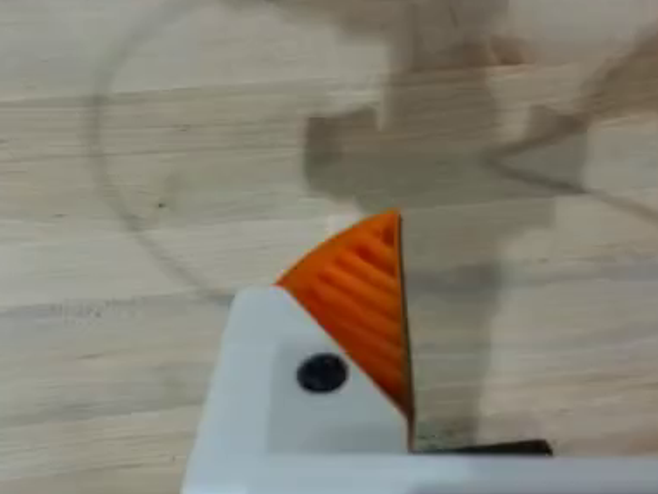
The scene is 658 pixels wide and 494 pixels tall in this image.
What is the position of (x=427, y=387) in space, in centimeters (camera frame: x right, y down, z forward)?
(7.0, 9.9, 43.9)

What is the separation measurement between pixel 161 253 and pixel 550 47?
11.27 inches

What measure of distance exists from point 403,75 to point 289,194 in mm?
107

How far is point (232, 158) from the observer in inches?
16.45

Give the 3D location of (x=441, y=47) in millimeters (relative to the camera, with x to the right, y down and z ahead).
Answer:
(71, -126, 392)

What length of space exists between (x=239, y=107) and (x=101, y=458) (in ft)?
0.876

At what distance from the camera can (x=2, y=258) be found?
0.434 metres

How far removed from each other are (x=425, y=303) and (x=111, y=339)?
0.215m

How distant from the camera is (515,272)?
41.3 centimetres

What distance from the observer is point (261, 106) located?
1.343 ft

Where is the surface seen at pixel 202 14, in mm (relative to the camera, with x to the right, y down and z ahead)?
(-76, -143, 398)

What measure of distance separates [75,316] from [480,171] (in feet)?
0.946

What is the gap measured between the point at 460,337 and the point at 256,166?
0.179 meters

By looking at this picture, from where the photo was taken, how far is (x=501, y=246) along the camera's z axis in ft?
1.354

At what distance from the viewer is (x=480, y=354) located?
0.428 metres

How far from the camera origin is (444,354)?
43.1 cm

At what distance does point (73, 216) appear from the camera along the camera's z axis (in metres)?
0.429

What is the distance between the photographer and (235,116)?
1.350 ft
